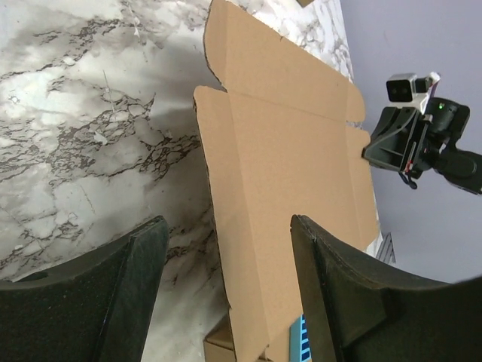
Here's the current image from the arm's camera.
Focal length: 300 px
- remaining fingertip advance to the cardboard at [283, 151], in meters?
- 0.107 meters
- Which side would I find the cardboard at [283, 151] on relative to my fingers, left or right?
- right
